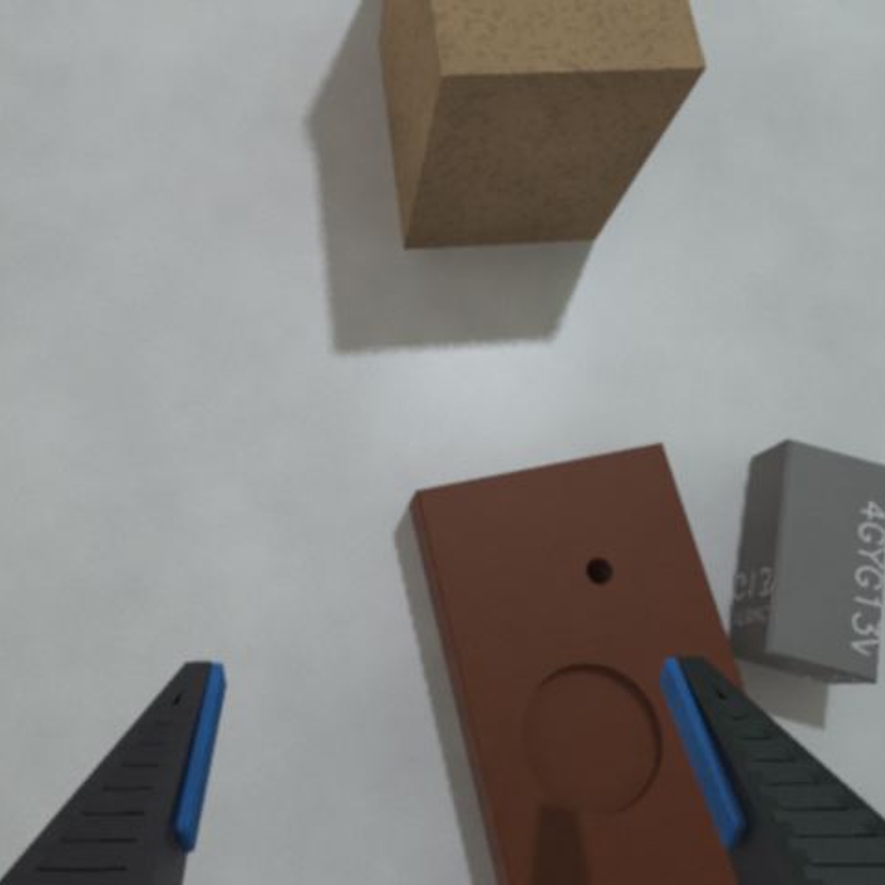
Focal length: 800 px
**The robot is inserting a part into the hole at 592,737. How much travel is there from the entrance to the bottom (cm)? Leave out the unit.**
0.3

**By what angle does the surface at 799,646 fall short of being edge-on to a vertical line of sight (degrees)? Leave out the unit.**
90

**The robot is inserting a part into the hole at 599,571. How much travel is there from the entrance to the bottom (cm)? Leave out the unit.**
1.1

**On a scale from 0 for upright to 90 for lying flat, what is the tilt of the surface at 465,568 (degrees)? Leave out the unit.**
90

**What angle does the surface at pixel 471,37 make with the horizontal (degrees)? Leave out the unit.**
0

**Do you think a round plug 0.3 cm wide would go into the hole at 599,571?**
Yes

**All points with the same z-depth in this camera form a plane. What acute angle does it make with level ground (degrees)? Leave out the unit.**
20

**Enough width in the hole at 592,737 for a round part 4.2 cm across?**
No

